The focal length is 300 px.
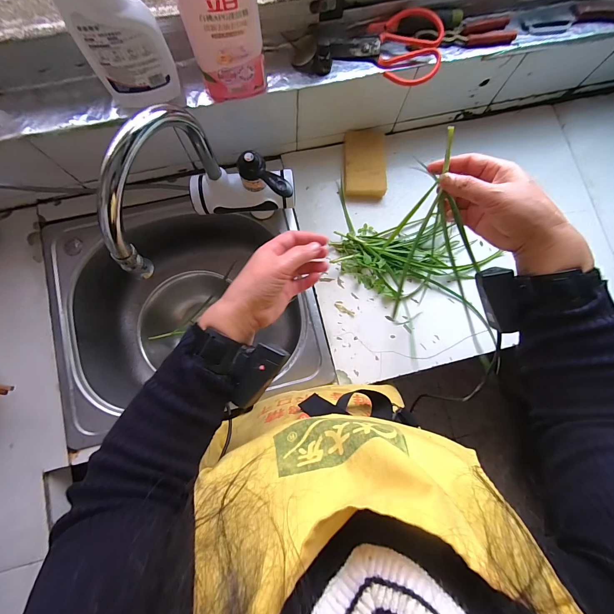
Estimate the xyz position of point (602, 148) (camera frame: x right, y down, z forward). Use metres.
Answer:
(0.670, -0.359, 0.681)

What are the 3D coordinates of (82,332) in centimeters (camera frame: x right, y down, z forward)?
(-41.0, 4.6, 56.2)

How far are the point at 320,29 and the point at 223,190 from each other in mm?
281

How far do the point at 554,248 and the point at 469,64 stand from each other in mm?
412

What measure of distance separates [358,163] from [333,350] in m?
0.367

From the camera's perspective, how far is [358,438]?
0.261 meters

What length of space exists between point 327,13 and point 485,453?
164.7cm

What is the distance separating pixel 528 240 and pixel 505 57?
16.97 inches

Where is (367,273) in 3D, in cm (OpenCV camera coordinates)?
(11.5, -6.3, 57.7)

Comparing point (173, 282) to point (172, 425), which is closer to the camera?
point (172, 425)

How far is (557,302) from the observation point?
0.297m

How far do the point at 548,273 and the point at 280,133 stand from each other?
0.512 m

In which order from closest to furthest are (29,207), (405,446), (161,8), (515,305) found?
(405,446) < (515,305) < (161,8) < (29,207)

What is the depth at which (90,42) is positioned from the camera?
0.361 m

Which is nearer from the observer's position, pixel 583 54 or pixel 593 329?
pixel 593 329

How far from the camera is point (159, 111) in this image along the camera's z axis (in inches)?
13.30

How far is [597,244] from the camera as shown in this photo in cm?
63.2

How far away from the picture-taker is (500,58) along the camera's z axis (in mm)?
509

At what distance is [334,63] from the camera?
1.564 ft

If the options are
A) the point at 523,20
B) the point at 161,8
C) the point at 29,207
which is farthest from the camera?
the point at 29,207

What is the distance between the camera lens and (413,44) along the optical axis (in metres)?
0.478

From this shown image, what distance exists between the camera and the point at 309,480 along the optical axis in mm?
242
